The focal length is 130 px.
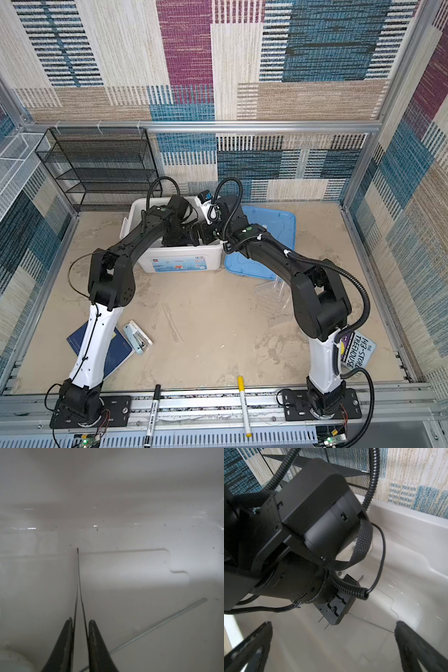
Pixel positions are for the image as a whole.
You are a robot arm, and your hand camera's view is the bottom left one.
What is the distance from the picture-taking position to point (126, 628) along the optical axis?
0.12m

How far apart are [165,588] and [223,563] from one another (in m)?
0.06

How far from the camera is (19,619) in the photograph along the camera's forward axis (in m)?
0.09

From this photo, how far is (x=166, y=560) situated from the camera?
122 mm

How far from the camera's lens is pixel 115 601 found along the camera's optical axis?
0.11m

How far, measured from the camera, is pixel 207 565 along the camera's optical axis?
13.5 centimetres

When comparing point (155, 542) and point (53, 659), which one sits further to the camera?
point (155, 542)

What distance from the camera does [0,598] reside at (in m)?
0.08

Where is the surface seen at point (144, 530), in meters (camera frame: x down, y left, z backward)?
(-0.022, -0.024, -0.109)

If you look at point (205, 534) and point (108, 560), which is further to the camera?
point (205, 534)

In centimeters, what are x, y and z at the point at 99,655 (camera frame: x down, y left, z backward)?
(4.4, 0.7, -6.4)

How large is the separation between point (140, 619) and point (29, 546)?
4.45 inches

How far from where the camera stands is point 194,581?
0.443 feet

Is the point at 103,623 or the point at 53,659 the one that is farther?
the point at 103,623

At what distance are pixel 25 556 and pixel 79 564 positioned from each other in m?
0.04

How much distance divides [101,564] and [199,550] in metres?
0.09

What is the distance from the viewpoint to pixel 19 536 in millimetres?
78
